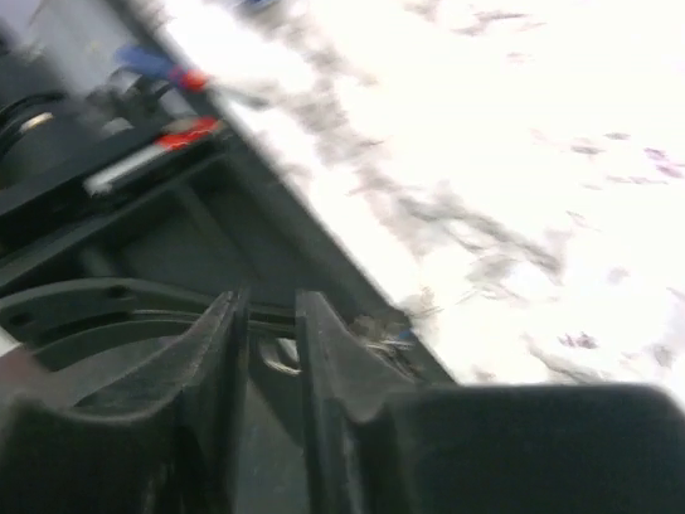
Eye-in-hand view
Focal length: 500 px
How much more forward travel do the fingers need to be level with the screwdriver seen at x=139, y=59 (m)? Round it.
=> The screwdriver seen at x=139, y=59: 0.39 m.
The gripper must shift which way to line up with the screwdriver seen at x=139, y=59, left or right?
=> The screwdriver seen at x=139, y=59? left.
